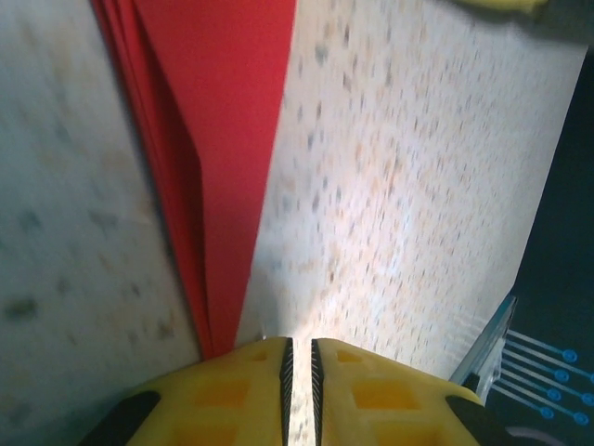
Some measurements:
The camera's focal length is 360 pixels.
1. Hey, which is nearer the camera, the point at (x=351, y=154) or the point at (x=275, y=384)?
The point at (x=275, y=384).
2. Which is farther from the spot the photo was taken from, the red paper at (x=223, y=139) or the point at (x=431, y=109)?
The point at (x=431, y=109).
3. What's the depth of the point at (x=202, y=276) in this frame?
Approx. 6.9 cm.
